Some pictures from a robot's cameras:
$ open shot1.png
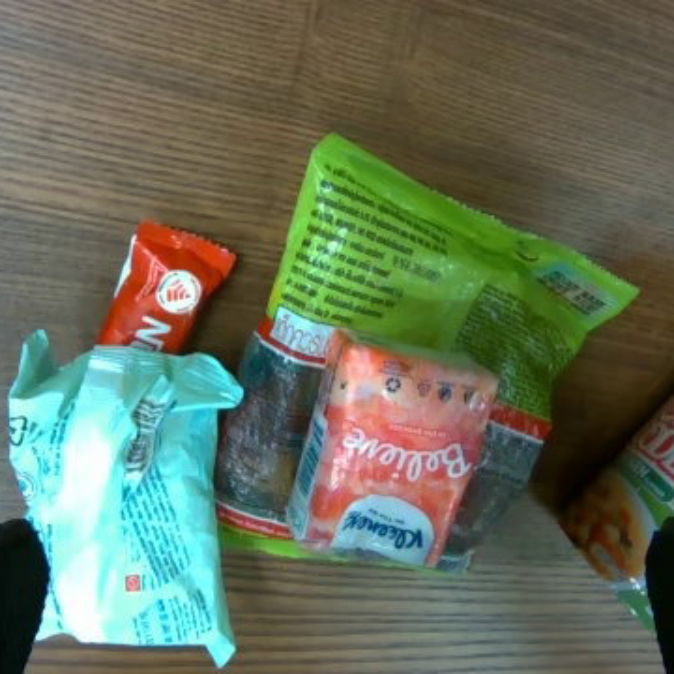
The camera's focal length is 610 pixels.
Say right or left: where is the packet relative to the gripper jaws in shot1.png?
Left.
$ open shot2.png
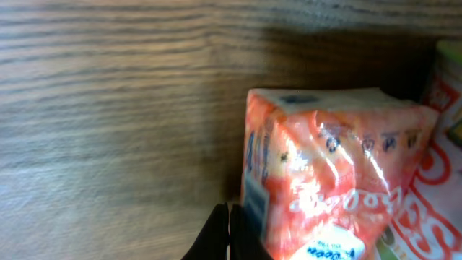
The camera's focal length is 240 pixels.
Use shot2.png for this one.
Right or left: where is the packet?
Right.
